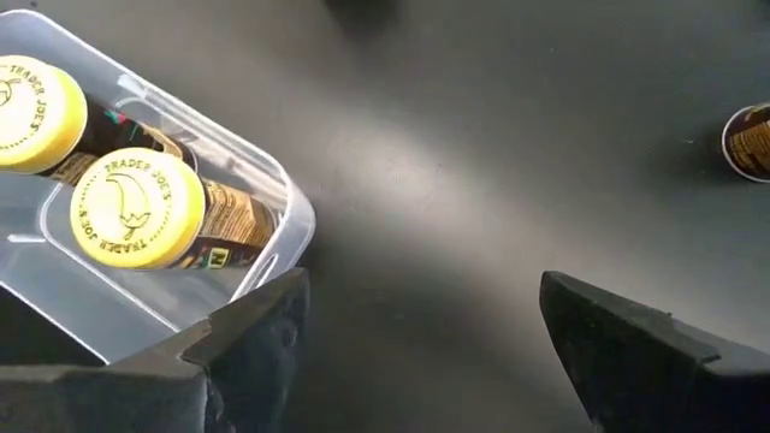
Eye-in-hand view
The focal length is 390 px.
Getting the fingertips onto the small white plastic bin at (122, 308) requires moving 0.185 m left, 0.087 m down and 0.118 m forward.
